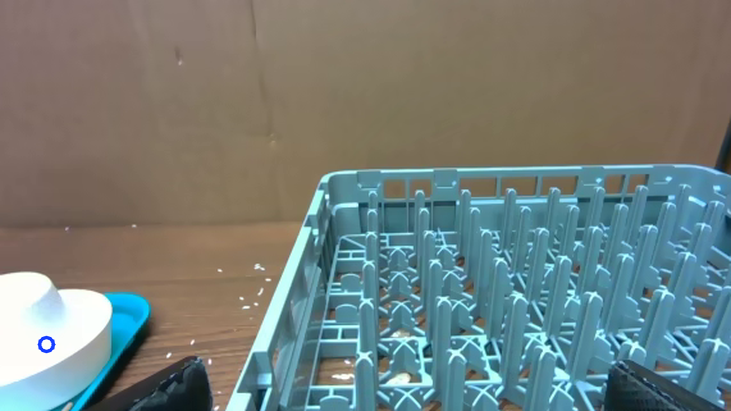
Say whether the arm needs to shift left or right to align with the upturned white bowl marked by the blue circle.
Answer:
left
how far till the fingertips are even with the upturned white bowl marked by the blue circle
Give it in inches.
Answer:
roughly 6.2 in
